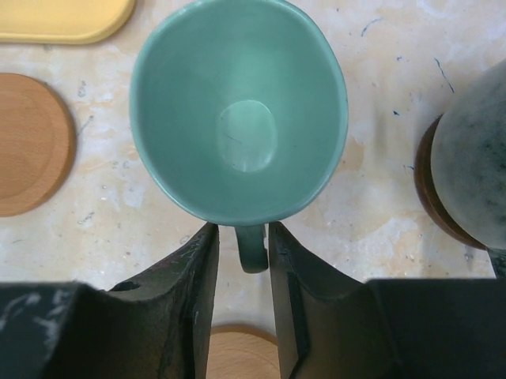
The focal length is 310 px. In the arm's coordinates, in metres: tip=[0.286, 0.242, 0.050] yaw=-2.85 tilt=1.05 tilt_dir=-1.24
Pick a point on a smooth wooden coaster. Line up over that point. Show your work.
Smooth wooden coaster: at (37, 133)
Where the gripper would land: (245, 234)
Error right in the picture ≈ -0.131 m
Error up in the picture ≈ 0.061 m
Picture right, in the arm's axes = (cos(yaw), sin(yaw)) = (cos(-2.85), sin(-2.85)) = (-0.958, -0.287)
Picture up, in the arm's axes = (-sin(yaw), cos(yaw)) = (0.287, -0.958)
Move = error right × picture right + error up × picture up = -0.131 × (-0.958, -0.287) + 0.061 × (0.287, -0.958) = (0.143, -0.021) m
Goal = tip + move = (0.286, 0.242) + (0.143, -0.021) = (0.429, 0.221) m
Distance to move = √(0.143² + (-0.021)²) = 0.145 m
Already lined up (within 0.02 m)? 0.145 ≥ 0.02, so no
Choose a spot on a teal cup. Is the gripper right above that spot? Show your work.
Teal cup: at (239, 102)
Where the gripper would land: (245, 234)
Error right in the picture ≈ -0.005 m
Error up in the picture ≈ 0.075 m
Picture right, in the arm's axes = (cos(yaw), sin(yaw)) = (cos(-2.85), sin(-2.85)) = (-0.958, -0.287)
Picture up, in the arm's axes = (-sin(yaw), cos(yaw)) = (0.287, -0.958)
Move = error right × picture right + error up × picture up = -0.005 × (-0.958, -0.287) + 0.075 × (0.287, -0.958) = (0.026, -0.070) m
Goal = tip + move = (0.286, 0.242) + (0.026, -0.070) = (0.312, 0.172) m
Distance to move = √(0.026² + (-0.070)²) = 0.075 m
Lined up (within 0.02 m)? 0.075 ≥ 0.02, so no
